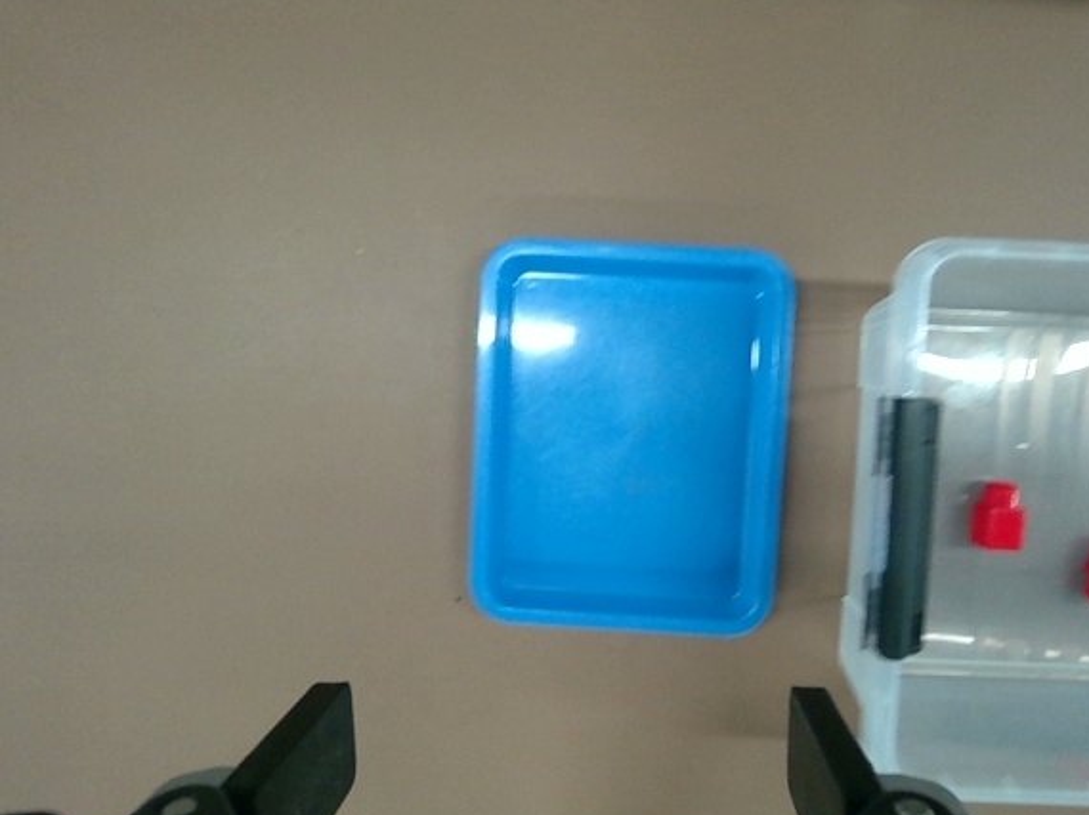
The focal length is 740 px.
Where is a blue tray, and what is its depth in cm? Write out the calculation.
Location: (635, 365)
Edge pixels: (619, 629), (640, 244)
Size in pixels = √((640 - 619)² + (629 - 244)²) = 386 px
True size ≈ 33.3 cm
Distance = focal length · true size / size in pixels = 740 · 33.3 / 386 = 63.8 cm
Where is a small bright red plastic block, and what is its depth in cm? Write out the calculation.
Location: (1000, 520)
Edge pixels: (998, 481), (998, 548)
Size in pixels = 548 - 481 = 67 px
True size ≈ 5.8 cm
Distance = focal length · true size / size in pixels = 740 · 5.8 / 67 = 64.1 cm
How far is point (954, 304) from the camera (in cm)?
62.4
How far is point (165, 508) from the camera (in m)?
0.676
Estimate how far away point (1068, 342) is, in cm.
64.4
